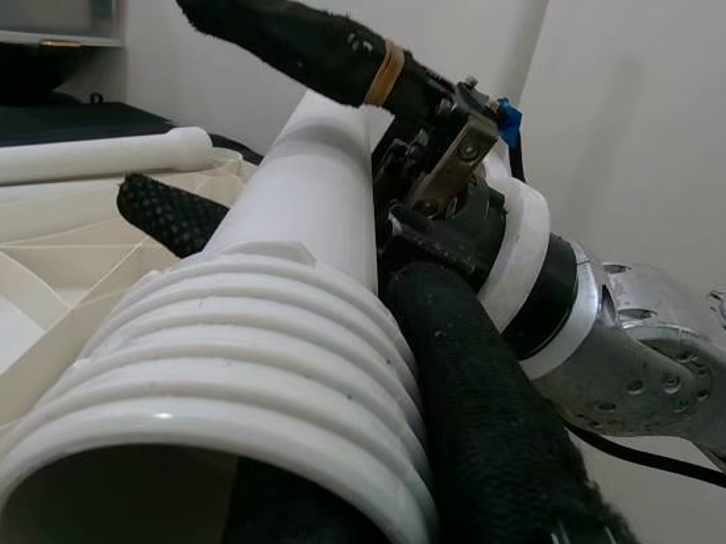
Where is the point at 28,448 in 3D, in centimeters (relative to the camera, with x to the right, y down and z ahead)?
(-4.1, 2.2, 6.4)

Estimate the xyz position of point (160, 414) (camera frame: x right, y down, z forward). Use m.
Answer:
(-0.023, 0.016, 0.060)

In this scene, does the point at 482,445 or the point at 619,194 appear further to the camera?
the point at 619,194

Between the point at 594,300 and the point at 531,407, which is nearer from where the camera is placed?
the point at 531,407

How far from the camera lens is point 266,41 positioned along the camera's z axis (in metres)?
0.134

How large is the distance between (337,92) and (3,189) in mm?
399

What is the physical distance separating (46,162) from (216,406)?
482mm

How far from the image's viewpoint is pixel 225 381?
6.4 cm

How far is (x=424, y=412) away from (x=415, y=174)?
0.097m

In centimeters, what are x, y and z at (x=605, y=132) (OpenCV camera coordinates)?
(25.0, -14.4, 55.6)

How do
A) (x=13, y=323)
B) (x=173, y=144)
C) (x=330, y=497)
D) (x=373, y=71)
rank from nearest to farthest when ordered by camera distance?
(x=330, y=497), (x=373, y=71), (x=13, y=323), (x=173, y=144)

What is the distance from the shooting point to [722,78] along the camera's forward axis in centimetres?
49.7

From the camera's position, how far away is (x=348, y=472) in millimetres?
63

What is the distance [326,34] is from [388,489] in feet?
0.364

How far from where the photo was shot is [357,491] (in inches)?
2.47

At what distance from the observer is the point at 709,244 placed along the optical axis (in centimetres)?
53.4

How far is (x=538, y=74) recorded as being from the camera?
0.575 m

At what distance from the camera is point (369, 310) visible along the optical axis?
80 mm

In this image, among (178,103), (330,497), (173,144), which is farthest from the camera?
(178,103)

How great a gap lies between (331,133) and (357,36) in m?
0.041

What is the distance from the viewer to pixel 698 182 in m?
0.525

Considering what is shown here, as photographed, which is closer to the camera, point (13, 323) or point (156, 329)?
point (156, 329)

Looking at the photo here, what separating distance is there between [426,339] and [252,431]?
31 millimetres
